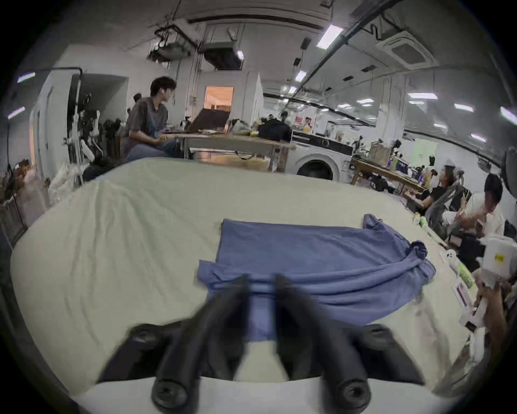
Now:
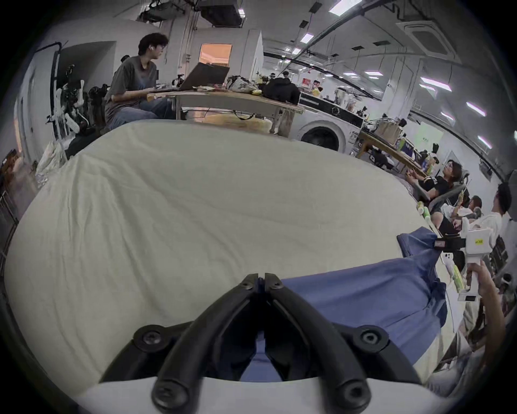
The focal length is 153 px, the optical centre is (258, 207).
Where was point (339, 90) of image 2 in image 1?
[329, 124]
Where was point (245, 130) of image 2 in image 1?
[247, 168]
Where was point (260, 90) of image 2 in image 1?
[257, 132]
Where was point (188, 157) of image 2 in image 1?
[193, 188]
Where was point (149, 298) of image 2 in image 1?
[153, 277]
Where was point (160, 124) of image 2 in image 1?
[171, 161]
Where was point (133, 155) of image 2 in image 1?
[149, 184]
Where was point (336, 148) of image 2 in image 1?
[331, 177]
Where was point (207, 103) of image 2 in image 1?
[212, 144]
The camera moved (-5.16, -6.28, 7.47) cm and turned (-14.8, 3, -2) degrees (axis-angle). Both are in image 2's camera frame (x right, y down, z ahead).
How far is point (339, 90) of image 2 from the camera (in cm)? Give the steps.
In image 1: (329, 124)
Lens distortion: too large to triangulate
Estimated depth ~ 93.9 cm
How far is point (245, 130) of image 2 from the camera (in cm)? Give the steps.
In image 1: (247, 168)
Lens distortion: too large to triangulate
Estimated depth ~ 72.8 cm
